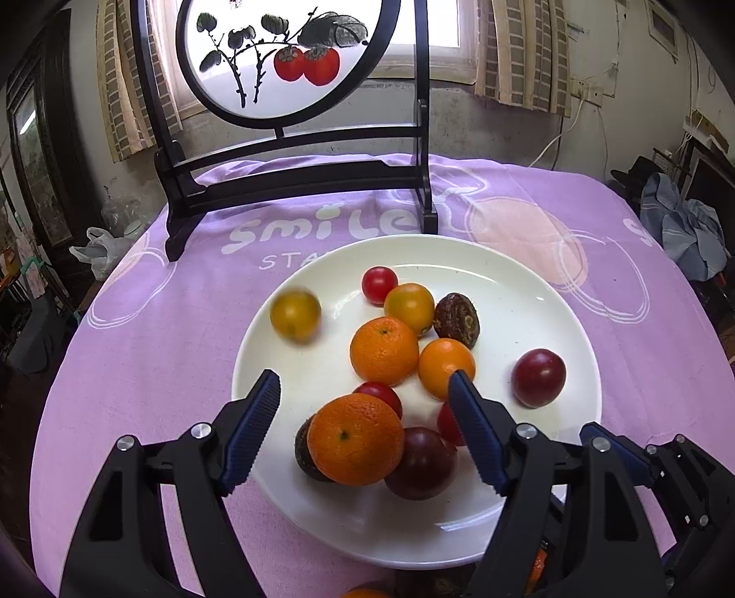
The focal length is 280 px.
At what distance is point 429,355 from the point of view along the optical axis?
0.165 m

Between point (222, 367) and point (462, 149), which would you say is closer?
point (222, 367)

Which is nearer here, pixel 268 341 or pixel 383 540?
pixel 383 540

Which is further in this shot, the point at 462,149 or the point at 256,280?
the point at 462,149

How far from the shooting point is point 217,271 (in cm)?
28.1

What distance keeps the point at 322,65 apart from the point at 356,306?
24.5 cm

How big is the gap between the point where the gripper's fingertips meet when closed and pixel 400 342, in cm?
4.7

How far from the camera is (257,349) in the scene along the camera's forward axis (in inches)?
7.46

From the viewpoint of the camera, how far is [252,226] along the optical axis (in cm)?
33.7

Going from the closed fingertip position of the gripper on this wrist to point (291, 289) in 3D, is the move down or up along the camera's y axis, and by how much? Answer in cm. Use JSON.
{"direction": "up", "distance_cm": 4.5}

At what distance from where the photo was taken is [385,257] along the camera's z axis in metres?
0.251

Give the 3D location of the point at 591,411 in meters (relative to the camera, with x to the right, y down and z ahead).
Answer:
(0.149, 0.071, 0.129)

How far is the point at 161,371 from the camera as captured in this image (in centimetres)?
20.0

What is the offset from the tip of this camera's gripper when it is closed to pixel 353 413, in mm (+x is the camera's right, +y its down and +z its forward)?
(-4, 11, -19)

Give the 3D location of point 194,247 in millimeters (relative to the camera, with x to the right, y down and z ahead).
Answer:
(-231, -76, 330)

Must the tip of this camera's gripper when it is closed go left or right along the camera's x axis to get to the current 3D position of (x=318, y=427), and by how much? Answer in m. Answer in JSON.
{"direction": "left", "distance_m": 0.019}

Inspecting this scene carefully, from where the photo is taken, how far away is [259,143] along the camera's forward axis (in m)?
0.286

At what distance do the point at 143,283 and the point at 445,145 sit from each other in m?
0.960

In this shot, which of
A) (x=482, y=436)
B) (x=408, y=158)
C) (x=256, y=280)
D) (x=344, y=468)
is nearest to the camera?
(x=482, y=436)

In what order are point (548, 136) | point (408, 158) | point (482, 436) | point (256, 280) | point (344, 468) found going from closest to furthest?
point (482, 436) → point (344, 468) → point (256, 280) → point (408, 158) → point (548, 136)

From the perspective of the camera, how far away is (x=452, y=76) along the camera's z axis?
646 millimetres

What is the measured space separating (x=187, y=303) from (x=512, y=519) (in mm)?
302

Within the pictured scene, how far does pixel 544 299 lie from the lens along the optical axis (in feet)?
0.659

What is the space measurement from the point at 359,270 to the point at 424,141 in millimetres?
180

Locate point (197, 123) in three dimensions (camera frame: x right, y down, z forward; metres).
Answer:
(-0.598, -0.647, 0.735)

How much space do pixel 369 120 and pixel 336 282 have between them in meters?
0.805

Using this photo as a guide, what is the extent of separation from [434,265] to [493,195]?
0.190m
